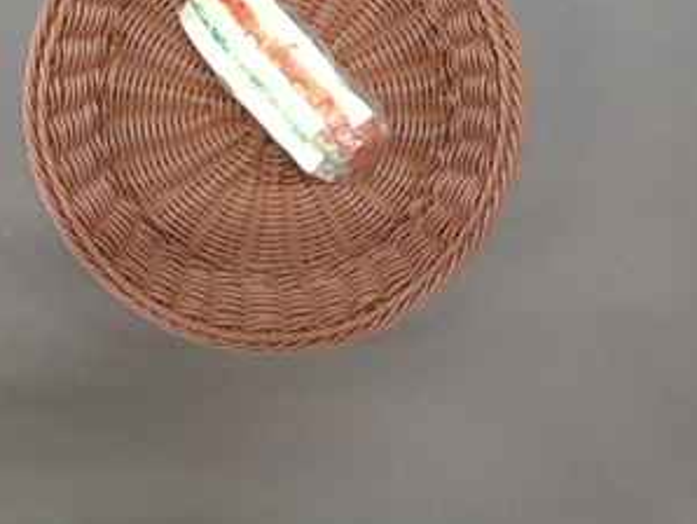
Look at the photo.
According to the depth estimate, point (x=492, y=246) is 62.0 cm from the camera.
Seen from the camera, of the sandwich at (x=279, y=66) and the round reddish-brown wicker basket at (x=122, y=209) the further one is the round reddish-brown wicker basket.
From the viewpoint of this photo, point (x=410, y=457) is 65.5 cm away.
